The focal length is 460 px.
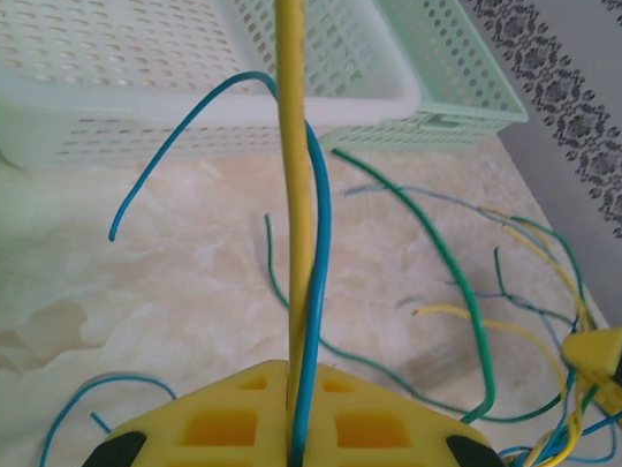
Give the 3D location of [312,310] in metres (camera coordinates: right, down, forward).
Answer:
(0.000, 0.011, 0.063)

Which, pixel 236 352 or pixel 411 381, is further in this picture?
pixel 411 381

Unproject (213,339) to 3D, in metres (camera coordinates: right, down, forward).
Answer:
(-0.054, 0.059, 0.250)

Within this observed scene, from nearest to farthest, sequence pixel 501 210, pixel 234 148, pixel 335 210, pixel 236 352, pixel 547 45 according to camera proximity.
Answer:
pixel 236 352 → pixel 234 148 → pixel 335 210 → pixel 501 210 → pixel 547 45

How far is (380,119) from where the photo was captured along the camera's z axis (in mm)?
255

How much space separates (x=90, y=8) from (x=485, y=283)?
40.1cm

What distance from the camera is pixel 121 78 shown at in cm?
28.1

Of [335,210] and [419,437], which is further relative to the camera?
[335,210]

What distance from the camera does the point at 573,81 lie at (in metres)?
0.62

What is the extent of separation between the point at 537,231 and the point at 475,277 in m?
0.19

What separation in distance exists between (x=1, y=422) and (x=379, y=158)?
1.139 ft

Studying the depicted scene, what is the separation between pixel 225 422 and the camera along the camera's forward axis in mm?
73

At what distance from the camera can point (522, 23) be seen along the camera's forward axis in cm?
66.3

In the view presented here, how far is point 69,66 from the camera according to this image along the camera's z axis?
0.26 m

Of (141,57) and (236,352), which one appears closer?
(236,352)

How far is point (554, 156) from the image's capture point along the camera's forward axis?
0.65 meters

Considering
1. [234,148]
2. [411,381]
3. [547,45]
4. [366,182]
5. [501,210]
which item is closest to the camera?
[234,148]

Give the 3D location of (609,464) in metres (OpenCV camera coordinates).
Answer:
(0.272, 0.210, 0.427)

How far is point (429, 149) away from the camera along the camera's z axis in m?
0.48

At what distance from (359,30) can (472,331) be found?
10.28 inches

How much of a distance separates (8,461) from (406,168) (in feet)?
1.24

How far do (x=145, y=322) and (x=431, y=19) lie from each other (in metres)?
0.49

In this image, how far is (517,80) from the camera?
67.8cm
